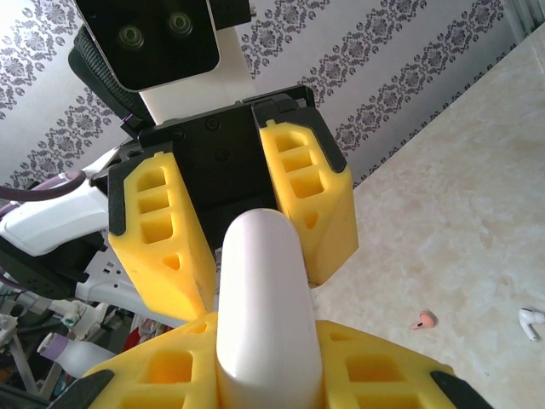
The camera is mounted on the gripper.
<question>For the next grasp on the white earbud, shift left or shift right?</question>
<answer>Right</answer>
<question>how far do the fingers have to go forward to get to the white earbud
I need it in centimeters.</question>
<answer>19.4cm</answer>
